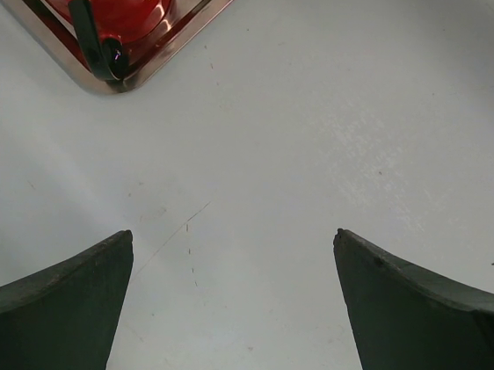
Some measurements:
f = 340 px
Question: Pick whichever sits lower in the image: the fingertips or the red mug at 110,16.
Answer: the fingertips

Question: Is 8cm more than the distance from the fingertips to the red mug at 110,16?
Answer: no

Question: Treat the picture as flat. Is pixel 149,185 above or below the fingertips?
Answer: above

